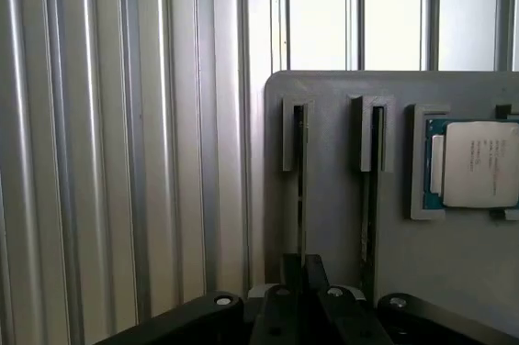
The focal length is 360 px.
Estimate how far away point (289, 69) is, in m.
0.19
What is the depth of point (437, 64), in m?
0.19
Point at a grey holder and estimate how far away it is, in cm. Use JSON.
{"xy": [456, 250], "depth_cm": 19.1}
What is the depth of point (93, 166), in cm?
19.8
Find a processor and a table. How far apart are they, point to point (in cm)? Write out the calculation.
Processor: pixel (479, 162), depth ≈ 17.3 cm
Table: pixel (116, 166), depth ≈ 19.8 cm
Difference across the image ≈ 18.6 cm
Depth difference = 19.8 − 17.3 = 2.5 cm
Distance = √(difference across the image² + depth difference²) = √(18.6² + 2.5²) = 18.8 cm
